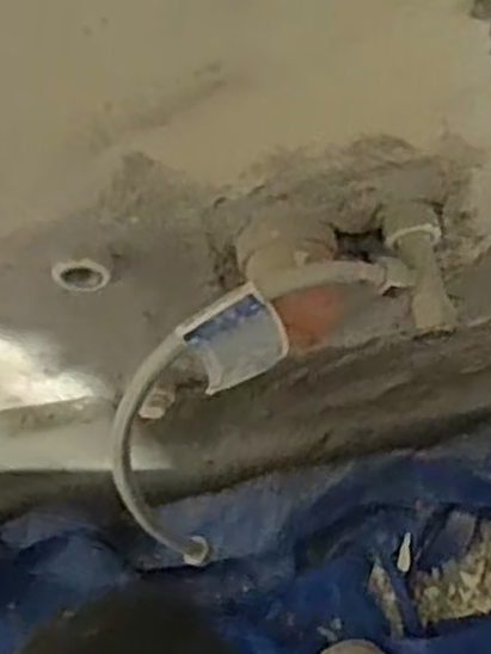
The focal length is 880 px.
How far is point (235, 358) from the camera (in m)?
0.552
